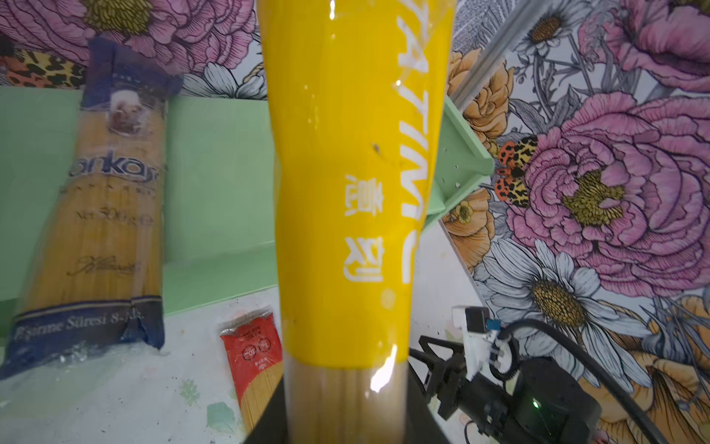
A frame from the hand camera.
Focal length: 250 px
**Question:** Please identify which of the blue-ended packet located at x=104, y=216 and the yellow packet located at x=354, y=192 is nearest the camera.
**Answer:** yellow packet

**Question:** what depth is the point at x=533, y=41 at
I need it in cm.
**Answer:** 51.5

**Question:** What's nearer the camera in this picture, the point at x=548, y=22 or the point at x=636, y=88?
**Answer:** point at x=636, y=88

